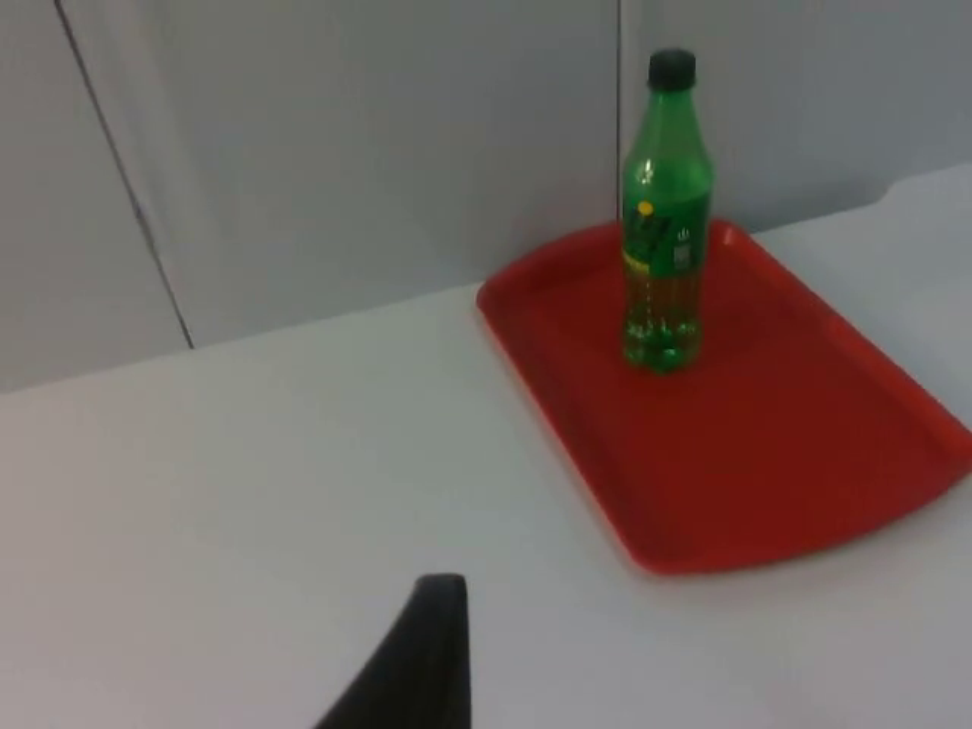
**Width of the upright bottle at x=667, y=213 please. Give it in cm. Just the number.**
5.9

**Measure the upright bottle at x=667, y=213 to the tray at x=760, y=441, straight line. Give it in cm. Just the number.**
17.6

**Let me know the length of the upright bottle at x=667, y=213. Give it in cm. Just the number.**
23.9

**Estimate depth: the tray at x=760, y=441. Give it in cm. Just the number.**
66.6

